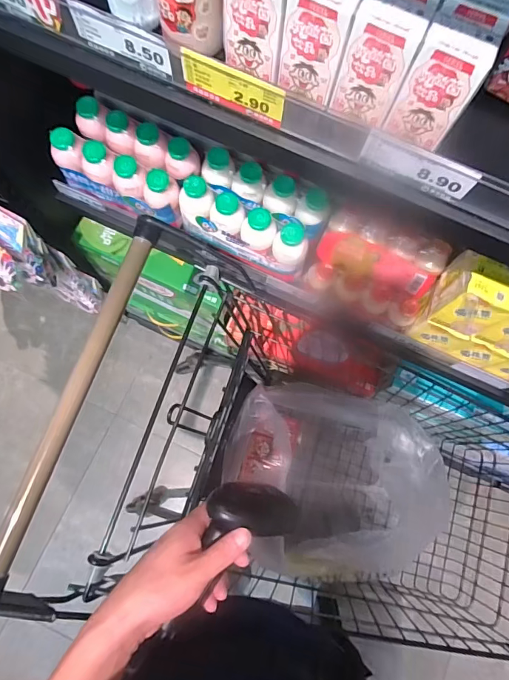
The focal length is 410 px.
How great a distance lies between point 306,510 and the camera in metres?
0.890

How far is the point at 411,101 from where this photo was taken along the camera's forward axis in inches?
12.69

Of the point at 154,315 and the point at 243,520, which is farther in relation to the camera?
the point at 154,315

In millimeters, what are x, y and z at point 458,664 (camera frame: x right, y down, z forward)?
(588, 936, 1188)

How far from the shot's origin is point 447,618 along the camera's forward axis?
66.2 cm

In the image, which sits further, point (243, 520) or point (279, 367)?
point (279, 367)

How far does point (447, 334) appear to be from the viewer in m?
0.601

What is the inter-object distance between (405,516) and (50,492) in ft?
3.379

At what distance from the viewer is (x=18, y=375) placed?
4.376 ft

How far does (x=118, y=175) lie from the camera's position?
1.972 ft

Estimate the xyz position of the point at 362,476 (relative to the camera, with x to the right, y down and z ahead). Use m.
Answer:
(0.235, 0.298, 0.899)

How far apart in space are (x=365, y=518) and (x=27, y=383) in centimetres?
111.3

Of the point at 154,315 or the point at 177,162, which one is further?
the point at 154,315

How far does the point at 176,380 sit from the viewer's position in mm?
1334

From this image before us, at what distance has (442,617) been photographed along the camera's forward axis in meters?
0.663

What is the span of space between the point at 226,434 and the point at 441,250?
1.449 ft

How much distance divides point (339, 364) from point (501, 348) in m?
0.374

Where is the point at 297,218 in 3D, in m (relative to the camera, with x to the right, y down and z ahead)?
(0.066, -0.189, 0.642)

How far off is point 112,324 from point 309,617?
0.451 metres

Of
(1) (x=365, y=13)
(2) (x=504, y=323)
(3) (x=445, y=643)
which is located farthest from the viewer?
(3) (x=445, y=643)

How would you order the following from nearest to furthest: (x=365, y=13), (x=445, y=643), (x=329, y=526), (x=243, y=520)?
(x=365, y=13)
(x=243, y=520)
(x=445, y=643)
(x=329, y=526)

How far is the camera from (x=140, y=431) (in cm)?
131.6

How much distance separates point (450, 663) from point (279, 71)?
5.011 ft
